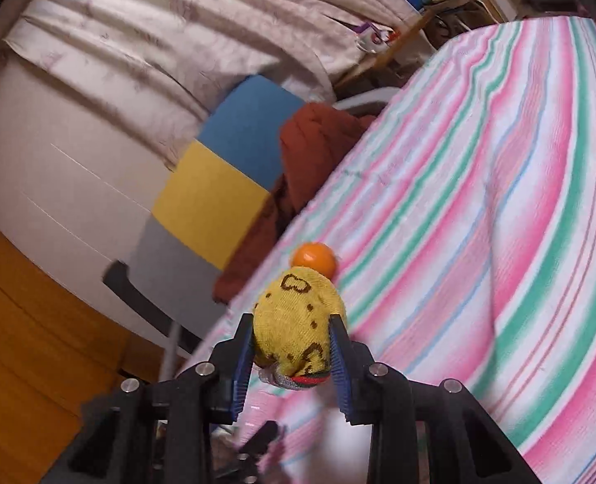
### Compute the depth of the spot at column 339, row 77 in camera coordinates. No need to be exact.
93 cm.

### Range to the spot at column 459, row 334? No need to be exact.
13 cm.

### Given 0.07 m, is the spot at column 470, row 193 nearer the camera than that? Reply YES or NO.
NO.

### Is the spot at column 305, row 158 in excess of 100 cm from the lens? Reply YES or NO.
NO.

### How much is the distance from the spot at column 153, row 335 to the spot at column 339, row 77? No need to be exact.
181 cm.

